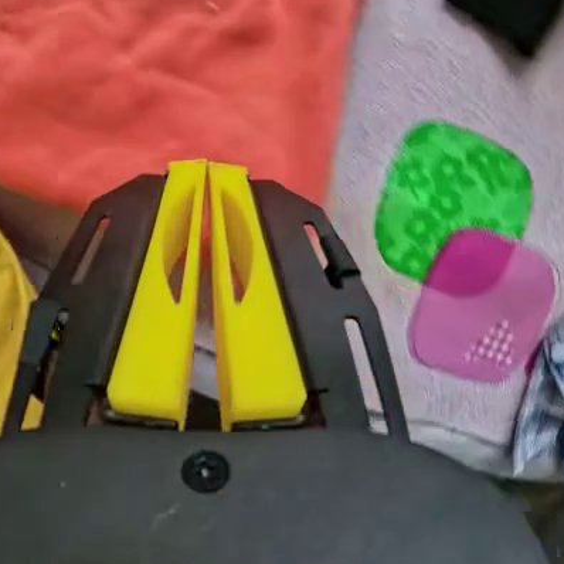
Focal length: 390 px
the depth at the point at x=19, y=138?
From the lens, the point at x=19, y=138 is about 22.4 centimetres away.
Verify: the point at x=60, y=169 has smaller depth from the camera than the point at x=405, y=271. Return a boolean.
true
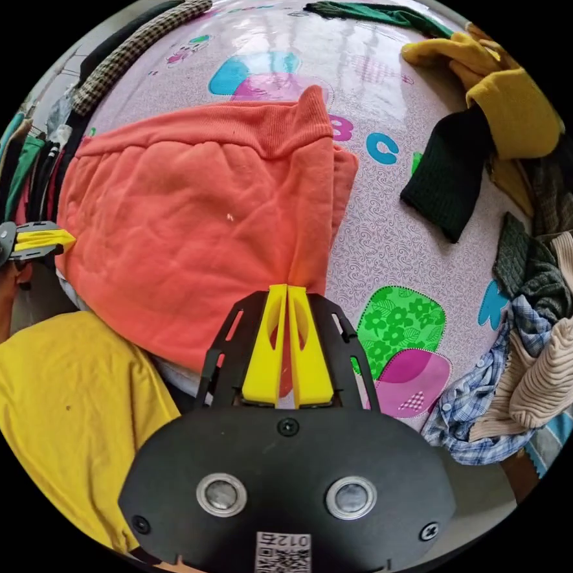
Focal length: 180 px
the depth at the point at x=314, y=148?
From the lens, the point at x=314, y=148 is about 12.8 centimetres away.
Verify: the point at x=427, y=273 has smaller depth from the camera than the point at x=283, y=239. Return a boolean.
false
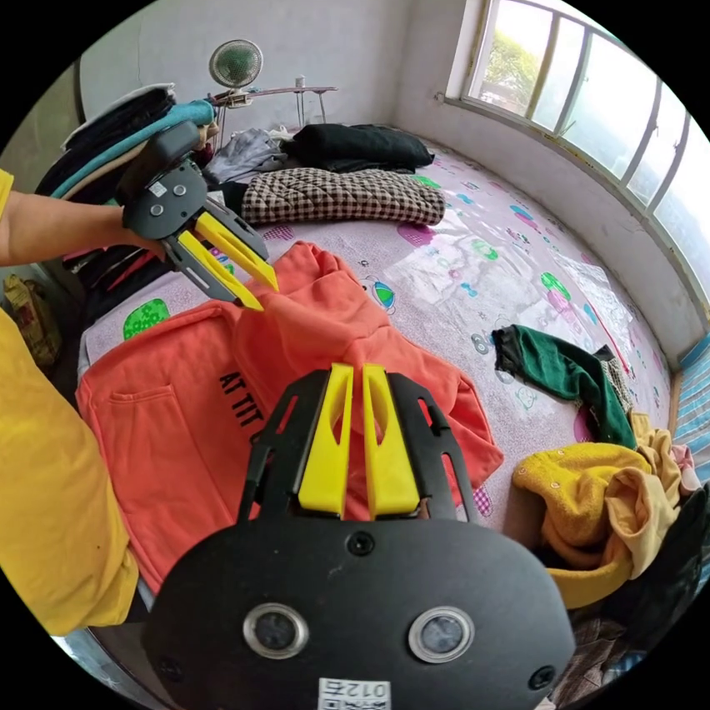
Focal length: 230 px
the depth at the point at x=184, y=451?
From the lens, the point at x=184, y=451 is about 29.1 centimetres away.
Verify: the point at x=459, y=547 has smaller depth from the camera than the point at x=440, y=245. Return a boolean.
true
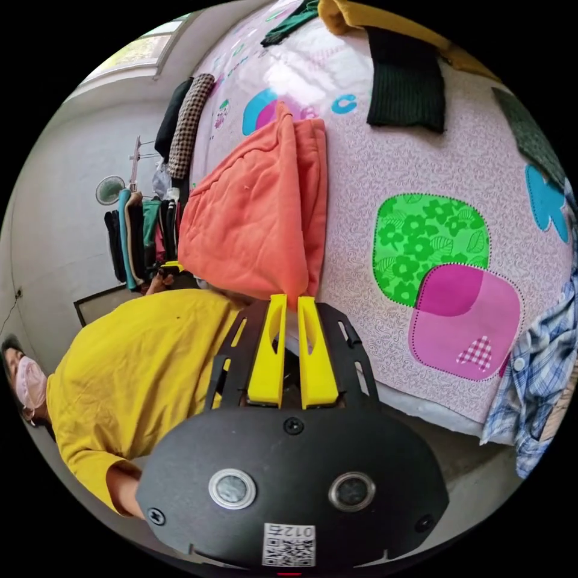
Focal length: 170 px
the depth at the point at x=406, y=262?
From the lens, the point at x=406, y=262 is about 16.4 centimetres away.
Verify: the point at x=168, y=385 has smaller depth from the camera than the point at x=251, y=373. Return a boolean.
false
